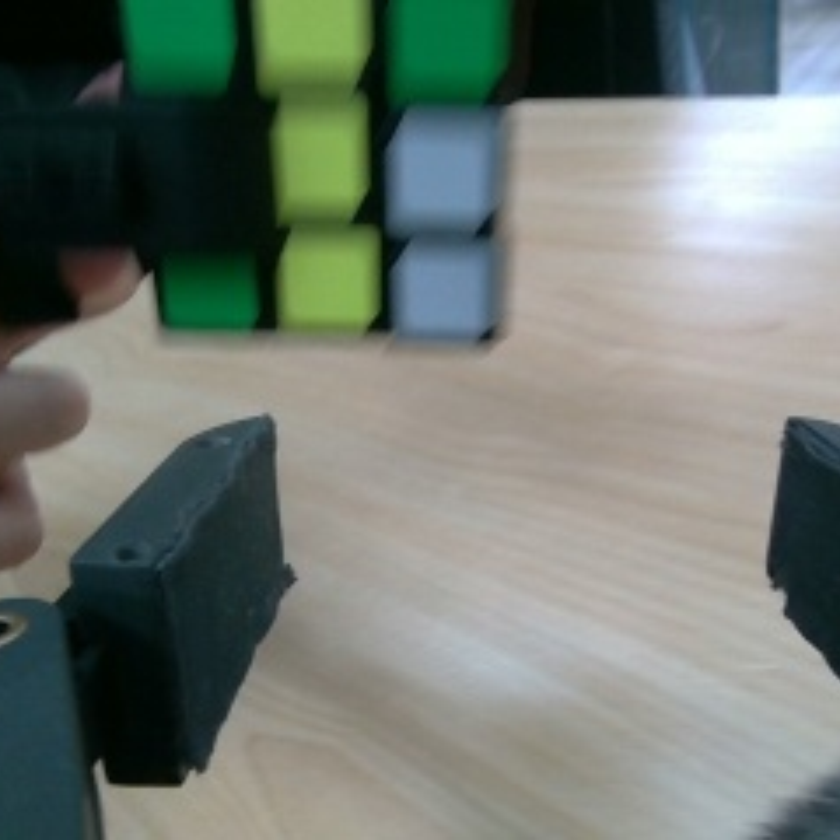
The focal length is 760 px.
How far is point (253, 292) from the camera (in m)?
0.122
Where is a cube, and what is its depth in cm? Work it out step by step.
Location: (327, 173)
Edge pixels: (316, 95), (324, 217)
Apparent size = √((324 - 316)² + (217 - 95)²) = 122 px
Physical size ≈ 1.8 cm
Depth = focal length · physical size / apparent size = 760 · 1.8 / 122 = 11.2 cm
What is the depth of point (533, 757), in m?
0.178
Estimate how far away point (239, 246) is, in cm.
11.1
